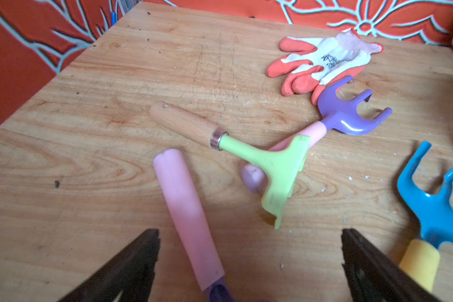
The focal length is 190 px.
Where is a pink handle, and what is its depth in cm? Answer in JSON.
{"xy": [175, 180], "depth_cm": 15.1}
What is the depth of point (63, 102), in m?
0.216
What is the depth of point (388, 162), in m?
0.205
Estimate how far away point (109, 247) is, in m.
0.139
